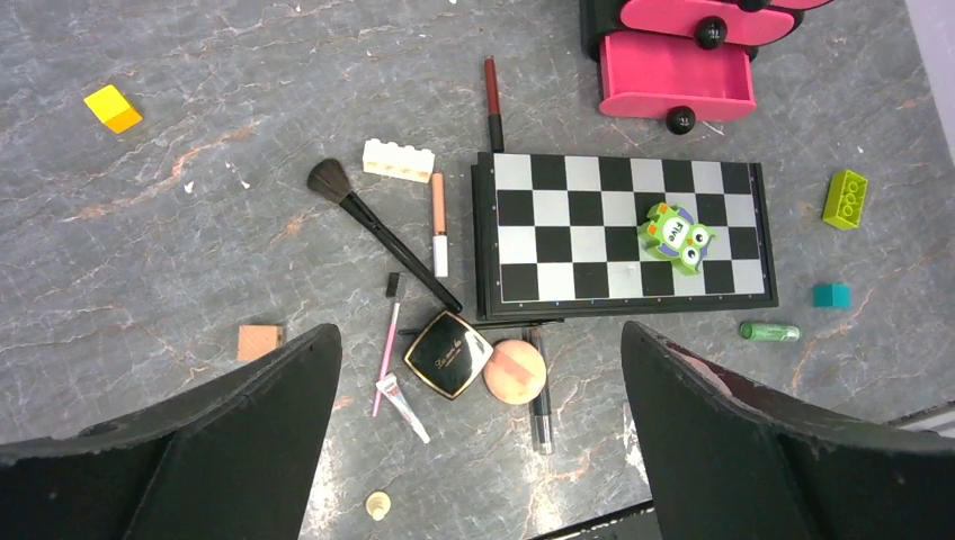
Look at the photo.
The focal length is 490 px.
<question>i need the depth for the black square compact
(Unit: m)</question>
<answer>0.442m.</answer>
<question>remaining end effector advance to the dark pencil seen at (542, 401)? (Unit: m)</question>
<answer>It's 0.120m.</answer>
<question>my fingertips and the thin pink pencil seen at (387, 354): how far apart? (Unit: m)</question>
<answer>My estimate: 0.317m.</answer>
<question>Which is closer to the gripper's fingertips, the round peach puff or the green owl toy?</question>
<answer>The answer is the round peach puff.</answer>
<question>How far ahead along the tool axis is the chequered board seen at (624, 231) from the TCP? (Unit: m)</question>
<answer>Approximately 0.255m.</answer>
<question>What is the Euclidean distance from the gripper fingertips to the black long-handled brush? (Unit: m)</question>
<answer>About 0.325m from the black long-handled brush.</answer>
